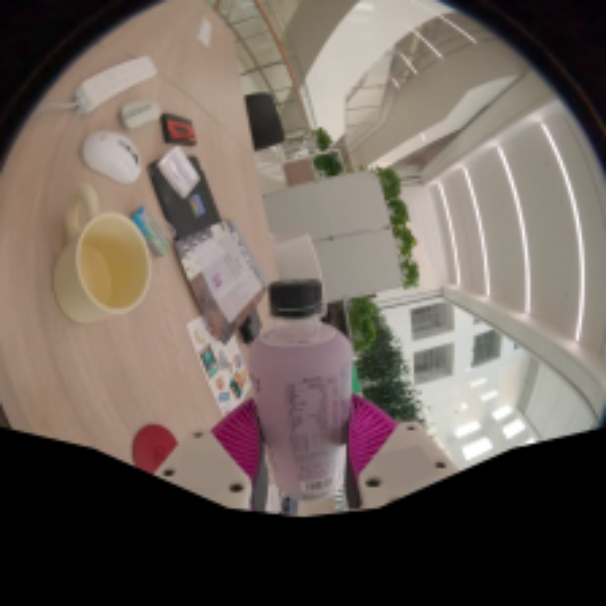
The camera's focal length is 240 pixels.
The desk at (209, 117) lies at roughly 0.50 meters from the camera.
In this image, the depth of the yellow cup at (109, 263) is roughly 0.19 meters.
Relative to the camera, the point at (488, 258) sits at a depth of 4.73 meters.
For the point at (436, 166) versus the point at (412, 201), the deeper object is the point at (412, 201).
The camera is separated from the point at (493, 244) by 4.40 meters.
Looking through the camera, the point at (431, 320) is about 6.29 meters away.
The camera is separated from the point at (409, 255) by 2.91 meters.
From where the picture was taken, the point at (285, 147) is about 3.07 meters away.
